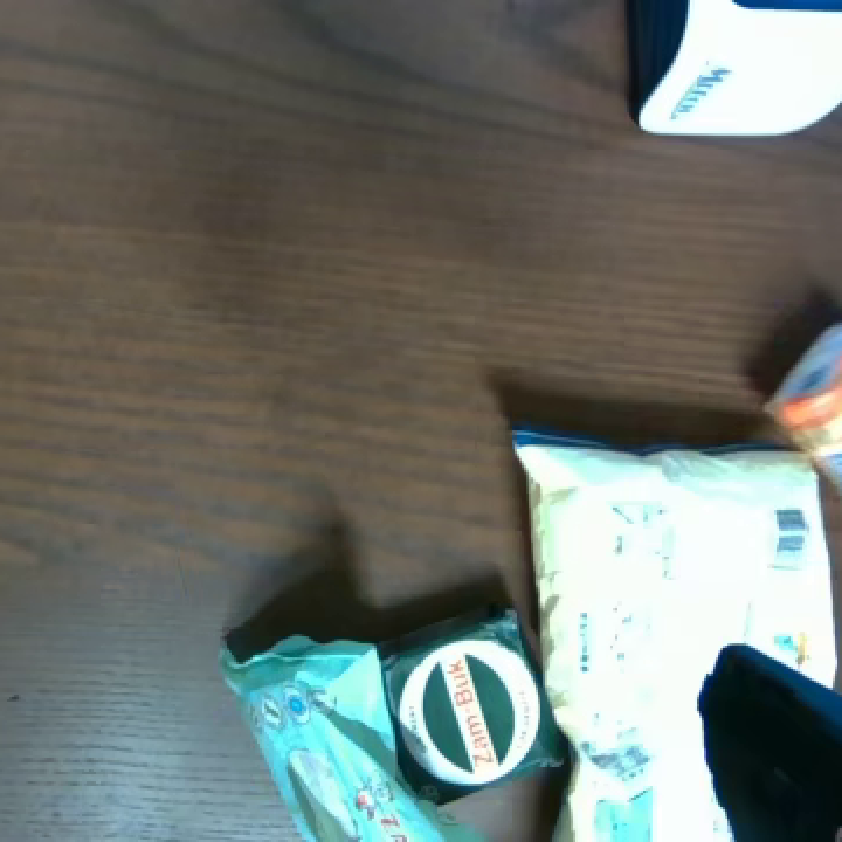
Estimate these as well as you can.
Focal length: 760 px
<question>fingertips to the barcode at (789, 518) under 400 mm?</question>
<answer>Yes</answer>
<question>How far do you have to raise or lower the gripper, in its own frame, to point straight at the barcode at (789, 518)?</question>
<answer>90 mm down</answer>
